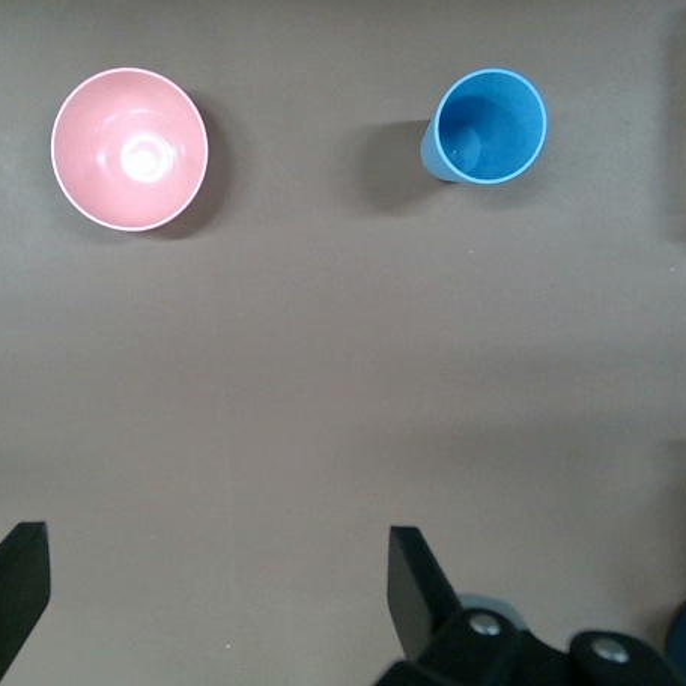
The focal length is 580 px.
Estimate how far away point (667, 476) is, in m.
0.58
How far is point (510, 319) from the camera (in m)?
0.56
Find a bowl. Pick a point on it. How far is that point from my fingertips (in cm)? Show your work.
Where the fingertips would meet: at (224, 539), depth ~ 16.4 cm
Bowl: at (130, 140), depth ~ 54.1 cm
Forward = object depth - fingertip depth = 54.1 - 16.4 = 37.7 cm
Right of the fingertips ~ -11.3 cm
Down from the fingertips ~ -23.4 cm
Straight-line distance = sqrt(forward**2 + right**2 + down**2) = sqrt(37.7**2 + (-11.3)**2 + (-23.4)**2) = 45.8 cm
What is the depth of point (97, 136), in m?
0.53
